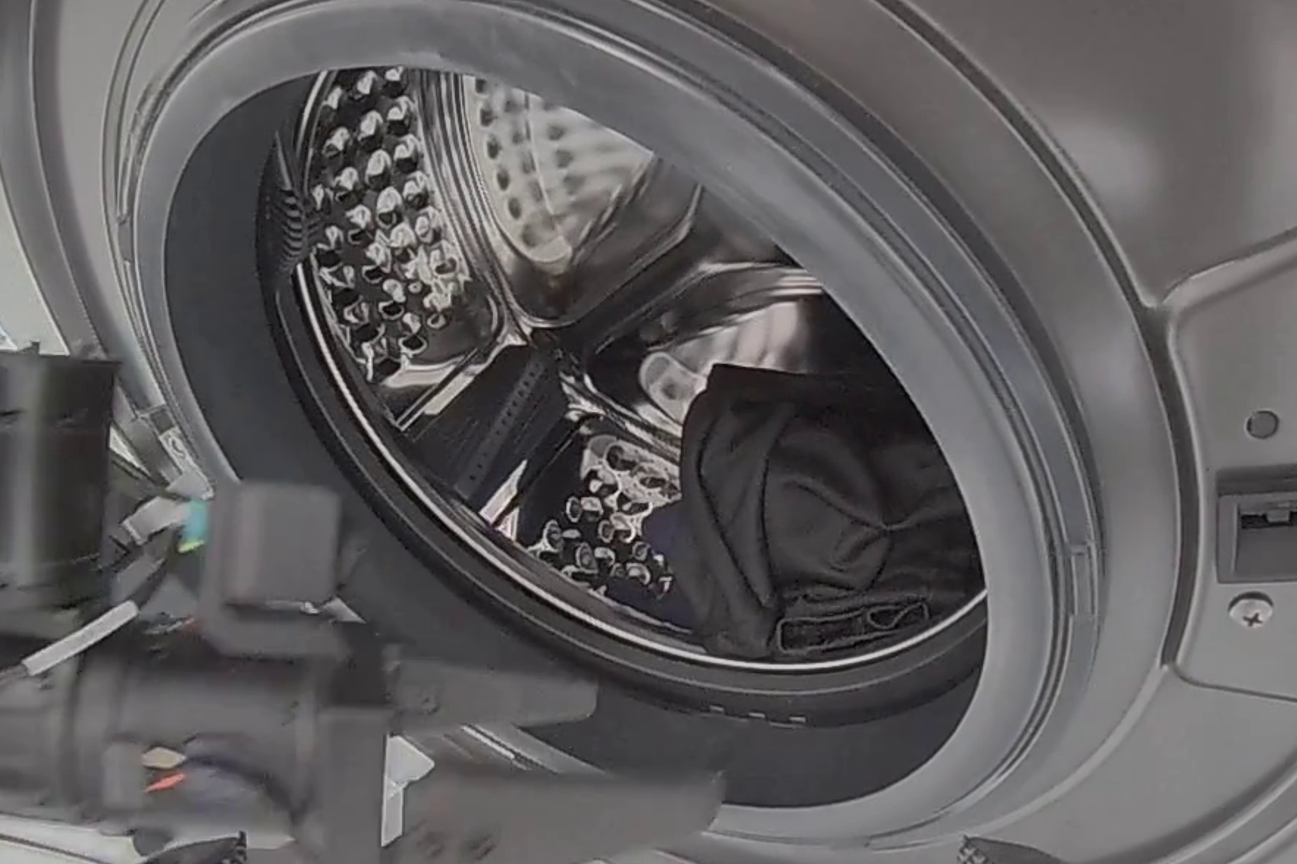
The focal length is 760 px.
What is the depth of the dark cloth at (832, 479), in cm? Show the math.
Real size ≈ 12.3 cm
Edge pixels: (818, 655), (841, 380)
Size in the image = sqrt((841 - 818)^2 + (655 - 380)^2) = 276 px
Depth = focal length * real size / size in the image = 760 * 12.3 / 276 = 33.9 cm
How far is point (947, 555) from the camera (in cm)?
29.1
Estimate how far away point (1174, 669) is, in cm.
13.2
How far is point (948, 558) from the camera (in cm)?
29.1
